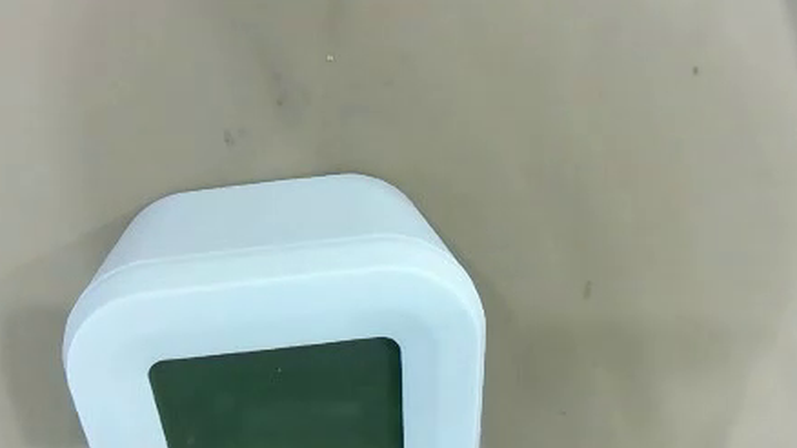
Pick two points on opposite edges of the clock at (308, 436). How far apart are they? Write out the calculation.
Real size ≈ 6.7 cm
Endpoints: (90, 442), (477, 432)
Size in the image = √((477 - 90)² + (442 - 432)²) = 387 px
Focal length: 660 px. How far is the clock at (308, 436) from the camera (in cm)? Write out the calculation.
Distance = focal length · real size / size in the image = 660 · 6.7 / 387 = 11.4 cm
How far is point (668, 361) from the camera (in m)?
0.17
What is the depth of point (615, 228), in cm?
14.8
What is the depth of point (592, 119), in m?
0.14
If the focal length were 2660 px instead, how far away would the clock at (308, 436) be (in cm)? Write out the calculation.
Distance = focal length · real size / size in the image = 2660 · 6.7 / 387 = 46.1 cm
